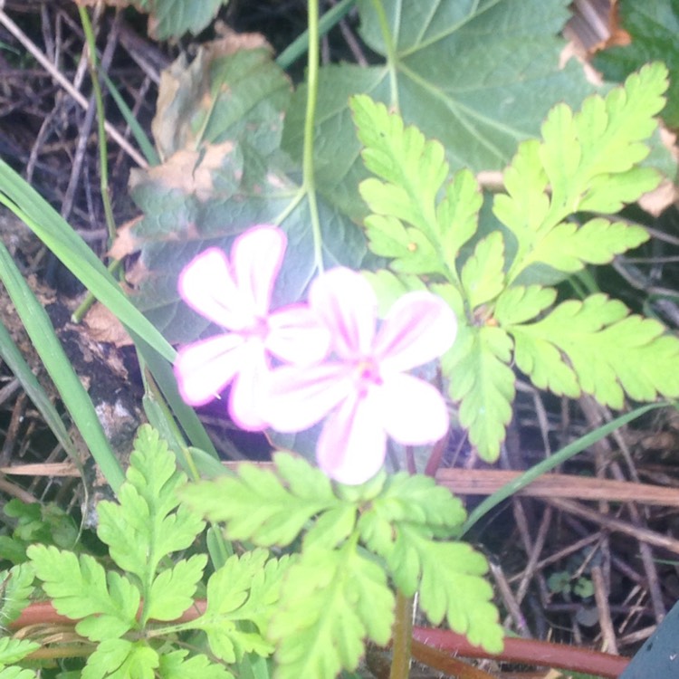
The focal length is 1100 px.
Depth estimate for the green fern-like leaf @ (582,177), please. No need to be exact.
~10 cm
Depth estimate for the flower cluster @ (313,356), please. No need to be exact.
~9 cm
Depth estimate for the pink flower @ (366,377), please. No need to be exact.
~10 cm
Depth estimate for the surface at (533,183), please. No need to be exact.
~10 cm
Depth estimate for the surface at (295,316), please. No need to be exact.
~10 cm
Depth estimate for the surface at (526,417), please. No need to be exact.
~14 cm
